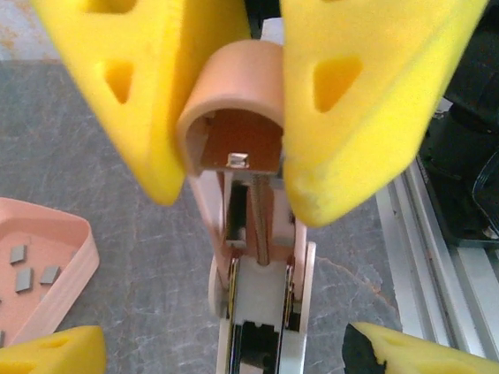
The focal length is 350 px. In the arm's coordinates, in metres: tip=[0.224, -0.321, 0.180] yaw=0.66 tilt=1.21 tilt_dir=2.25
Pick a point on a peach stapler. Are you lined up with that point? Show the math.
Peach stapler: pixel (236, 106)
Where the gripper would land if it went straight down: (222, 341)
Error right in the image ≈ 0.008 m
Error up in the image ≈ 0.005 m
Image right, in the arm's axes = (cos(yaw), sin(yaw)) = (cos(0.66), sin(0.66)) = (0.790, 0.613)
Image up, in the arm's axes = (-sin(yaw), cos(yaw)) = (-0.613, 0.790)
Move = error right × image right + error up × image up = 0.008 × (0.790, 0.613) + 0.005 × (-0.613, 0.790) = (0.003, 0.009) m
New position = tip + move = (0.224, -0.321) + (0.003, 0.009) = (0.227, -0.312) m
Distance to move = √(0.003² + 0.009²) = 0.009 m
Lined up (within 0.02 m)? 0.009 < 0.02, so yes
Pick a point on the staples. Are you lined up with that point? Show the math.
Staples: pixel (24, 278)
Where the gripper would land if it went straight down: (222, 341)
Error right in the image ≈ -0.189 m
Error up in the image ≈ 0.129 m
Image right, in the arm's axes = (cos(yaw), sin(yaw)) = (cos(0.66), sin(0.66)) = (0.790, 0.613)
Image up, in the arm's axes = (-sin(yaw), cos(yaw)) = (-0.613, 0.790)
Move = error right × image right + error up × image up = -0.189 × (0.790, 0.613) + 0.129 × (-0.613, 0.790) = (-0.228, -0.014) m
New position = tip + move = (0.224, -0.321) + (-0.228, -0.014) = (-0.004, -0.335) m
Distance to move = √((-0.228)² + (-0.014)²) = 0.228 m
Lined up (within 0.02 m)? 0.228 ≥ 0.02, so no
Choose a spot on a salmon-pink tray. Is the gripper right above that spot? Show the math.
Salmon-pink tray: pixel (72, 266)
Where the gripper would land if it went straight down: (222, 341)
Error right in the image ≈ -0.127 m
Error up in the image ≈ 0.118 m
Image right, in the arm's axes = (cos(yaw), sin(yaw)) = (cos(0.66), sin(0.66)) = (0.790, 0.613)
Image up, in the arm's axes = (-sin(yaw), cos(yaw)) = (-0.613, 0.790)
Move = error right × image right + error up × image up = -0.127 × (0.790, 0.613) + 0.118 × (-0.613, 0.790) = (-0.173, 0.015) m
New position = tip + move = (0.224, -0.321) + (-0.173, 0.015) = (0.051, -0.306) m
Distance to move = √((-0.173)² + 0.015²) = 0.174 m
Lined up (within 0.02 m)? 0.174 ≥ 0.02, so no
